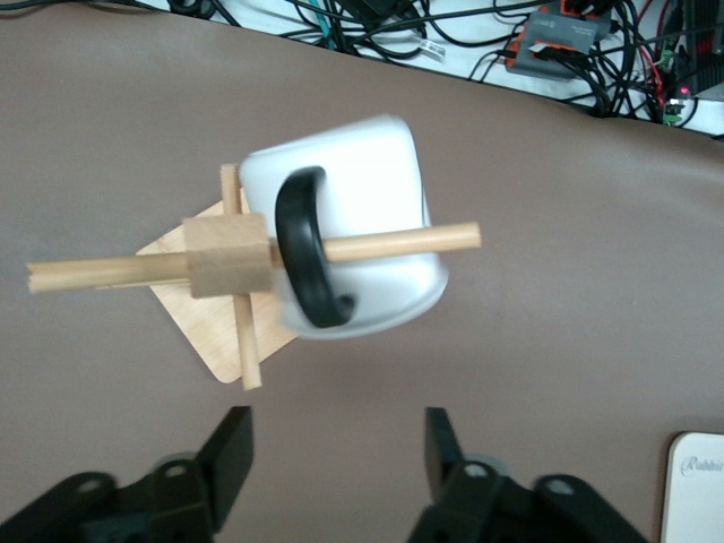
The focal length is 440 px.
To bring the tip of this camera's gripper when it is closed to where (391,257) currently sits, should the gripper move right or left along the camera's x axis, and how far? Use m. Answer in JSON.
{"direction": "right", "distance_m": 0.020}

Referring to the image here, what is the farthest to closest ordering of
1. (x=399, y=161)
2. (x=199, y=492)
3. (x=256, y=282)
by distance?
(x=399, y=161), (x=256, y=282), (x=199, y=492)

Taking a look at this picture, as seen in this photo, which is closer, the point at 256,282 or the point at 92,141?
the point at 256,282

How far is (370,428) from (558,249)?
32.4 centimetres

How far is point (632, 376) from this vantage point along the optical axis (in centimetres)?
58.1

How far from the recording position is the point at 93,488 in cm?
10.4

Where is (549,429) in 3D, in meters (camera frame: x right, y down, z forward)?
(0.231, 0.192, 0.548)

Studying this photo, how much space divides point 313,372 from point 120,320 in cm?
20.3

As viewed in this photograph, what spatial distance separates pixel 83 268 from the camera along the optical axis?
0.151 metres

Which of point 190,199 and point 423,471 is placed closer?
point 190,199

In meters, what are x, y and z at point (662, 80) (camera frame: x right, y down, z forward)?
(0.407, -0.268, 0.596)

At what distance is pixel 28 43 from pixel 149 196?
0.593ft

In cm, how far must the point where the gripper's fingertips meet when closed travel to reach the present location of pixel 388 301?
5.9

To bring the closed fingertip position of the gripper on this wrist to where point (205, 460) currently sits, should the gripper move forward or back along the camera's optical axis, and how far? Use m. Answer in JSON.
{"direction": "back", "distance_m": 0.043}

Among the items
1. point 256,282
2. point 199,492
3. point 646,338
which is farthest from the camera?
point 646,338

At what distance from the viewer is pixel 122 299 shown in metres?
0.436

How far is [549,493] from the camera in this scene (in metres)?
0.103

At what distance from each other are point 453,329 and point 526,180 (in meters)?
0.211

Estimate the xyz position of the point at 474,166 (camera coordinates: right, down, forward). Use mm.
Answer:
(133, -134, 534)

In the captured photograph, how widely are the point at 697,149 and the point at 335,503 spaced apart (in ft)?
2.221

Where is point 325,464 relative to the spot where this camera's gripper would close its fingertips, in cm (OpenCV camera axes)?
(-3.4, 14.4, 31.6)

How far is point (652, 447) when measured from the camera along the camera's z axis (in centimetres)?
58.5

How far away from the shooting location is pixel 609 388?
57.1cm

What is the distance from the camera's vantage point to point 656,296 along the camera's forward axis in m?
0.594

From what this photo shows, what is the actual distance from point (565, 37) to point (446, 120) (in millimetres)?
174

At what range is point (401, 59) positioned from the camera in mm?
524
